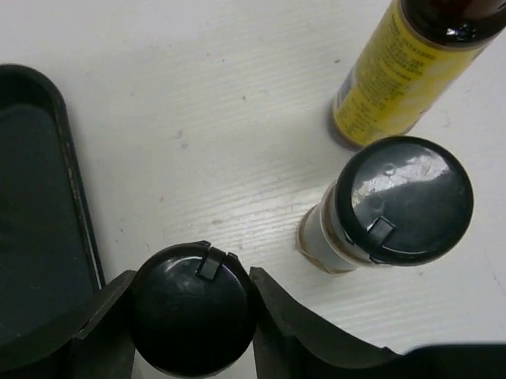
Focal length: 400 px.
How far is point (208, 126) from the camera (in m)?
0.239
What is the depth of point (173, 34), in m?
0.251
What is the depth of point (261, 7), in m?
0.249
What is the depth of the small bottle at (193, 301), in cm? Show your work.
Physical size ≈ 4.1 cm
Endpoints: (193, 242), (193, 378)
Size in the image = 378 - 242 = 136 px
Distance = focal length · physical size / size in the image = 400 · 4.1 / 136 = 12.1 cm
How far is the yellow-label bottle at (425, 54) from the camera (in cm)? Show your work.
Physical size ≈ 3.6 cm
Endpoints: (383, 15), (453, 80)
Size in the image = √((453 - 383)² + (80 - 15)²) = 96 px
Distance = focal length · physical size / size in the image = 400 · 3.6 / 96 = 15.0 cm
